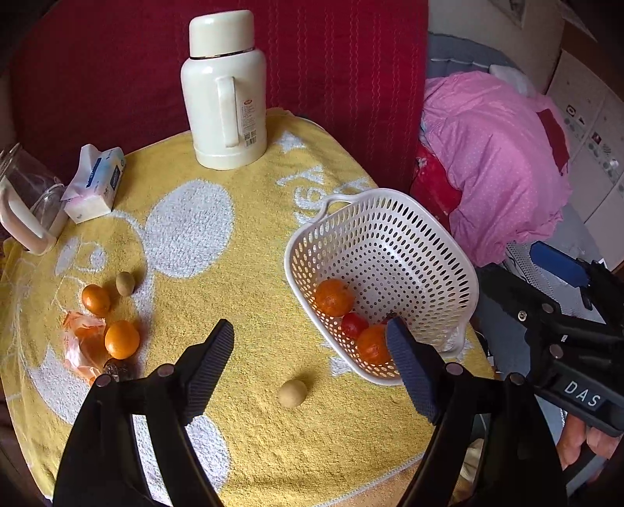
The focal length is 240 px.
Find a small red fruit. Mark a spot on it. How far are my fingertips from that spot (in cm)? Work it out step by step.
Where the fingertips would meet: at (309, 319), depth ≈ 13.1 cm
Small red fruit: at (351, 324), depth ≈ 22.5 cm
Forward = object depth - fingertip depth = 22.5 - 13.1 = 9.4 cm
Right of the fingertips ≈ 4.1 cm
Down from the fingertips ≈ 3.1 cm
Total distance = sqrt(forward^2 + right^2 + down^2) = sqrt(9.4^2 + 4.1^2 + 3.1^2) = 10.7 cm
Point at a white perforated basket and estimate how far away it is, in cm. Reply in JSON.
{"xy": [399, 261], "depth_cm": 28.2}
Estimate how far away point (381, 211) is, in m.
0.263
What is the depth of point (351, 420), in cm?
19.5
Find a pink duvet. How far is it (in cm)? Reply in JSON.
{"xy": [484, 131], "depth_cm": 71.3}
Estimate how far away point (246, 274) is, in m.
0.264
